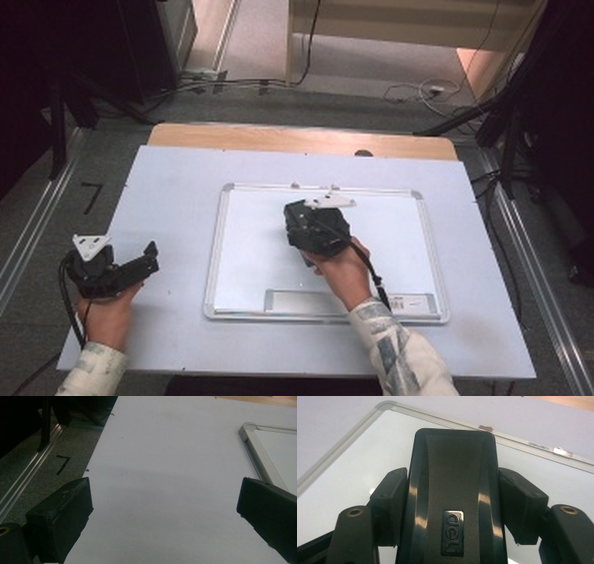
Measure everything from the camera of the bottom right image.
Depth reading at the spot at (398, 409) in mm? 243
Judge whether the spot at (498, 519) lies more than 50 millimetres away from the camera. yes
Where along the depth axis is the black eraser @ (453, 474), counting from the camera in mm? 84
I need the depth offset of the spot at (579, 494) relative to the spot at (382, 539), please. Give it in mm. 107
Let me know the depth of the spot at (471, 558). Give it in mm. 68
quick check: the spot at (307, 496) or the spot at (357, 535) closer to cam? spot at (357, 535)
